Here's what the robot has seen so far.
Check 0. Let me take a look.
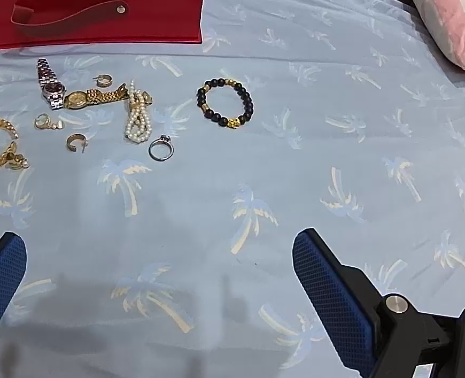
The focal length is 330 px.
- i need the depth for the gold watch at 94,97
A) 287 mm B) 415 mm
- A
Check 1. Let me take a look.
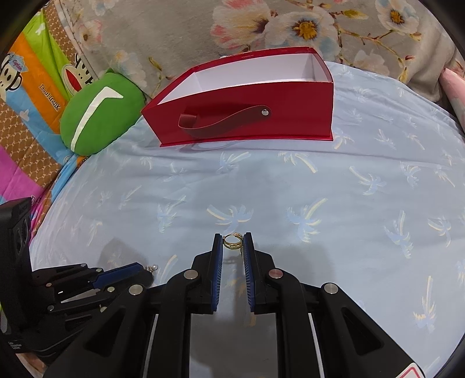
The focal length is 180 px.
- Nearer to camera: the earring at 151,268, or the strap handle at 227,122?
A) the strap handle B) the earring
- B
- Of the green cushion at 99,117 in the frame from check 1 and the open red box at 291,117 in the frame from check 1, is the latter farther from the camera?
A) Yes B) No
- B
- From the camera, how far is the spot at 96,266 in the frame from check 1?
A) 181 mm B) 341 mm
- A
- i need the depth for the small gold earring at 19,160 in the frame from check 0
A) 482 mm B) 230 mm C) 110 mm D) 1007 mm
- B
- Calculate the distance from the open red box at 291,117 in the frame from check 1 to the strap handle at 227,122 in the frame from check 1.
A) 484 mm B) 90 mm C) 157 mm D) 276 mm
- B
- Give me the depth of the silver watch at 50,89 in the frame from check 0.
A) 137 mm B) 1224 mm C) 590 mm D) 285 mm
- D
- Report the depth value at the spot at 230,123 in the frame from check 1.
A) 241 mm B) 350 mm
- A
